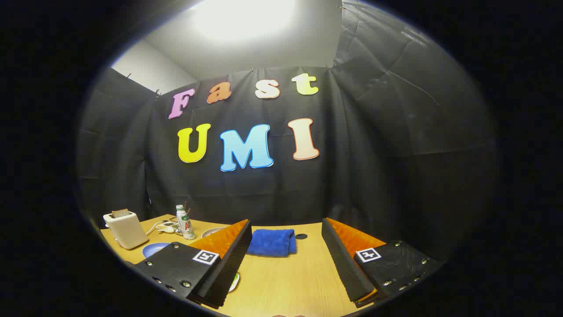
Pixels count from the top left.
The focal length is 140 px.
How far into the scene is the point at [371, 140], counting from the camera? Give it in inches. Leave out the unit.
25.6
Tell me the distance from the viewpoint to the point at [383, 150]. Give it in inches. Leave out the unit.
22.7
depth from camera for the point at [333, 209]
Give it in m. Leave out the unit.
0.771
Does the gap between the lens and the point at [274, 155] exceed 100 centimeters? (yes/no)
No
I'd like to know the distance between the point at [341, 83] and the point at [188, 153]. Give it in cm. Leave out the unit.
124.9
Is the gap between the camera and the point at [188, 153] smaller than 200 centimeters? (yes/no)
Yes
